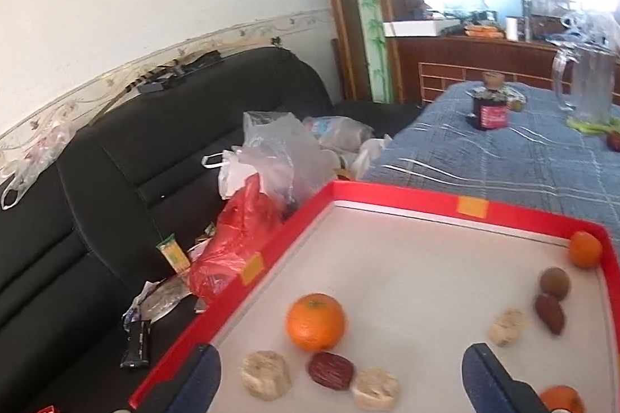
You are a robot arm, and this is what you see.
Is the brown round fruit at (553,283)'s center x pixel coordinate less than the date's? No
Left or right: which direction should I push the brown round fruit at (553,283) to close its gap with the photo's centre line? Left
